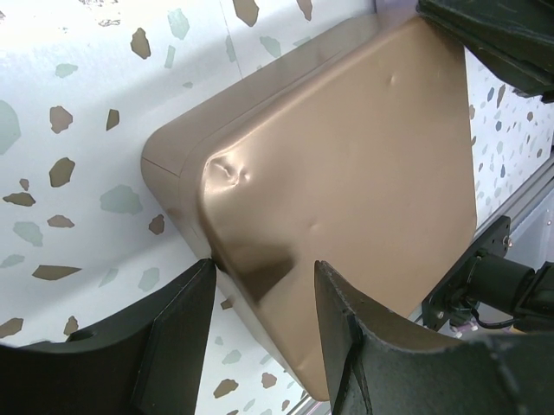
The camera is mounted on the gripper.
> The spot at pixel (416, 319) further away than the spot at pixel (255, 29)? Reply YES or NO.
YES.
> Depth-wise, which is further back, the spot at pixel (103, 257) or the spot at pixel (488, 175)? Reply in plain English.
Of the pair the spot at pixel (103, 257) and the spot at pixel (488, 175), the one farther out is the spot at pixel (488, 175).
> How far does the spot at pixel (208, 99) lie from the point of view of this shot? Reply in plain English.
In camera coordinates, the spot at pixel (208, 99) has a depth of 0.178 meters.
